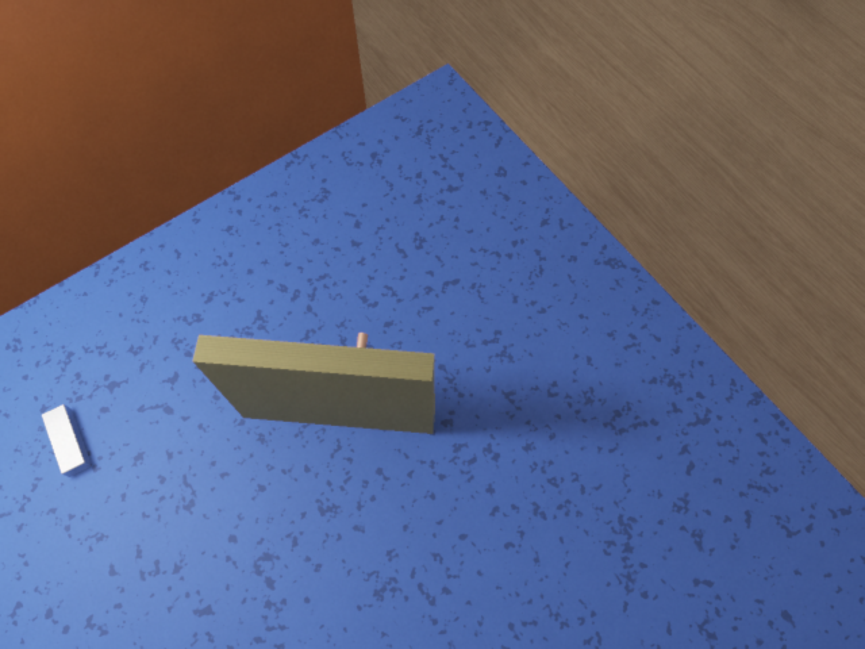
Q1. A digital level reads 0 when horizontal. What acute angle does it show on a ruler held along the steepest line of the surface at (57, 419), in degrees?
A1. 0°.

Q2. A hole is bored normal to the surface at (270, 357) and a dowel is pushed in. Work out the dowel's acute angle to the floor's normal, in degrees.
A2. 0°.

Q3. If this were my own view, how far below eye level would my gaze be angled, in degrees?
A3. 66°.

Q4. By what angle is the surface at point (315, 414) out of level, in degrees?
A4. 90°.

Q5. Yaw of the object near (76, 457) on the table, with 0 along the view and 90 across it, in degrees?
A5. 28°.

